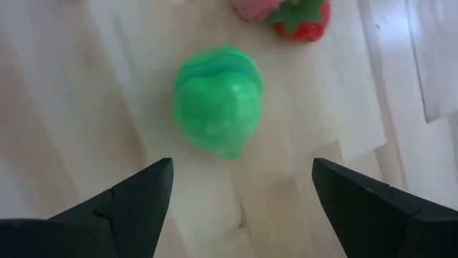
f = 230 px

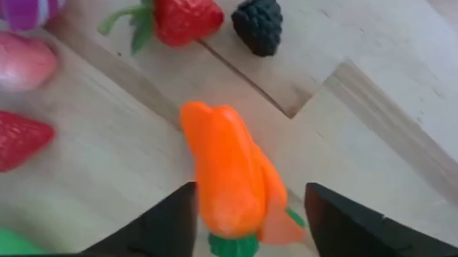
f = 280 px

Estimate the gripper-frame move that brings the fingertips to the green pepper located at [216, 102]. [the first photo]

1.6cm left, then 3.0cm up, then 1.0cm forward.

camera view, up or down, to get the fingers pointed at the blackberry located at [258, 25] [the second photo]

Up.

